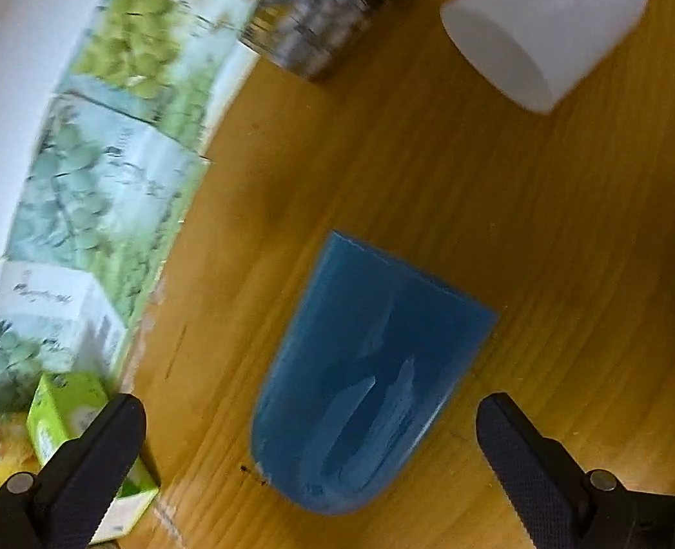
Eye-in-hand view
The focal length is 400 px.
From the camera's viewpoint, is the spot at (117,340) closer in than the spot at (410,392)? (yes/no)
No.
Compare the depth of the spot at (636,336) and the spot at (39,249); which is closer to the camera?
The spot at (636,336).
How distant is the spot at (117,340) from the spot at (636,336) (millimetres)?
Approx. 354 mm.
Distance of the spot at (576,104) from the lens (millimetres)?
Approx. 144 mm.
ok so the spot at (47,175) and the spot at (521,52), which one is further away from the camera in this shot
The spot at (47,175).
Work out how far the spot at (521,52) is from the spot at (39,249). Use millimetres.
Approx. 376 mm.
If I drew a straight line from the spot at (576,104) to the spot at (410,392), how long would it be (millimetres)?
Approx. 145 mm.
